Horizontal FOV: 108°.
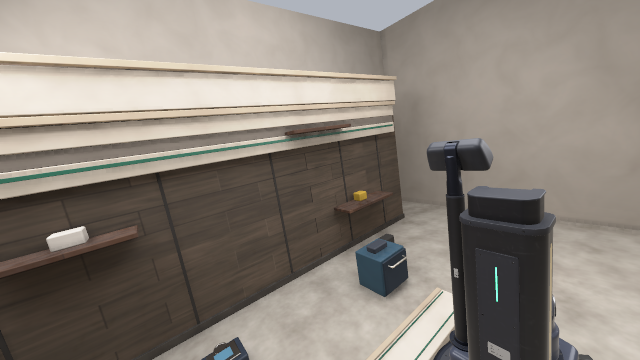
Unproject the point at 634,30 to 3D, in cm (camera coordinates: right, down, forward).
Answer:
(251.6, -119.6, 186.4)

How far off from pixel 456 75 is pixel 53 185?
3757 mm

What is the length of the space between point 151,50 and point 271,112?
3.593ft

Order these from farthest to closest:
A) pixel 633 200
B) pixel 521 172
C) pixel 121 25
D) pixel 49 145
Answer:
pixel 521 172 > pixel 633 200 > pixel 121 25 > pixel 49 145

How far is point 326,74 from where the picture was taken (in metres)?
2.14

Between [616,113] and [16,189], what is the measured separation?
4.18m

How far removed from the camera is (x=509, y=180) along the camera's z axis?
107.27 inches

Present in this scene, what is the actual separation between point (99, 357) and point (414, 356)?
179.8cm

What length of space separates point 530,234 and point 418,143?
325.6 centimetres

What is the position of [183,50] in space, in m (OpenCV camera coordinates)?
(-1.187, -1.126, 2.026)

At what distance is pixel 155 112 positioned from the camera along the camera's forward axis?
1397 millimetres

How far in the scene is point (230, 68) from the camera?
162.9 cm

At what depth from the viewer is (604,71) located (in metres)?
2.02

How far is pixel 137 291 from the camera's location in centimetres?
146.7

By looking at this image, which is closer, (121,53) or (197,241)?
(197,241)

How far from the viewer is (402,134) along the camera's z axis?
12.037 ft

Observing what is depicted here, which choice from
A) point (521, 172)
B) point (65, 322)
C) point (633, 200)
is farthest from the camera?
point (521, 172)

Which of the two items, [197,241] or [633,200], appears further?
[633,200]

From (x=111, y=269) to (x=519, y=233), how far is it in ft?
6.35

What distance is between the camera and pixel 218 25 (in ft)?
7.18

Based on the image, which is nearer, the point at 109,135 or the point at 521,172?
the point at 109,135

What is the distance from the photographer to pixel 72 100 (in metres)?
1.20

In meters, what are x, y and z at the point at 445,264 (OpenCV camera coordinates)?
(1.089, 0.733, 2.021)
